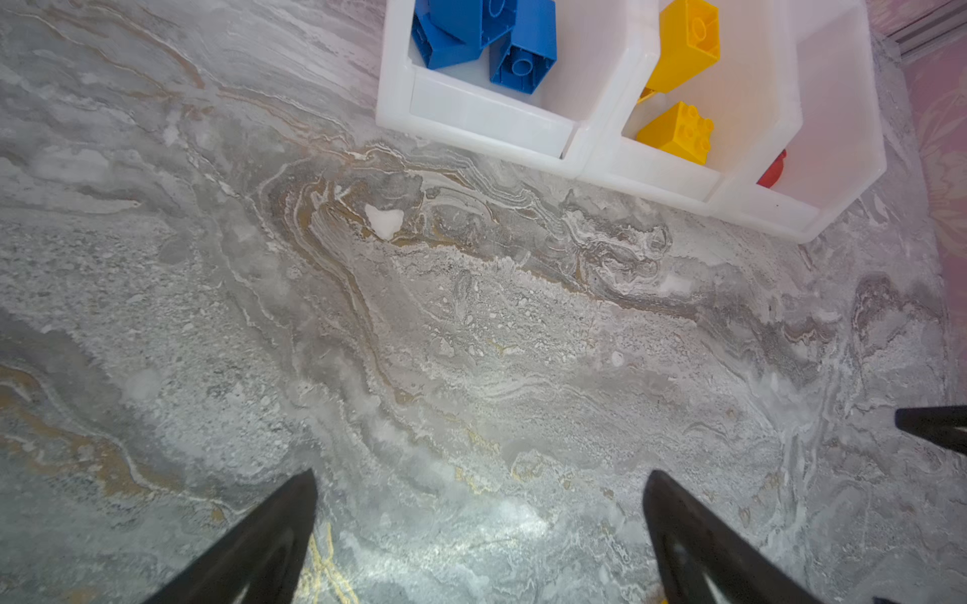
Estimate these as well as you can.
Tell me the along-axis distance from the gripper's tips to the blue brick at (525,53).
18.7 cm
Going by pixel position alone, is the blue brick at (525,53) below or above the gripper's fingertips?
above
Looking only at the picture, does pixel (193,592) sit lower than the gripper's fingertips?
yes
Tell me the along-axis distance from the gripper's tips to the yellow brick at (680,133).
18.7 cm
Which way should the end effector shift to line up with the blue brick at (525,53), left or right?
right
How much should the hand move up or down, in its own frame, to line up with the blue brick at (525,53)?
up: 11.9 cm
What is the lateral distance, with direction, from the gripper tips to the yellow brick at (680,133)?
right: 13.7 cm
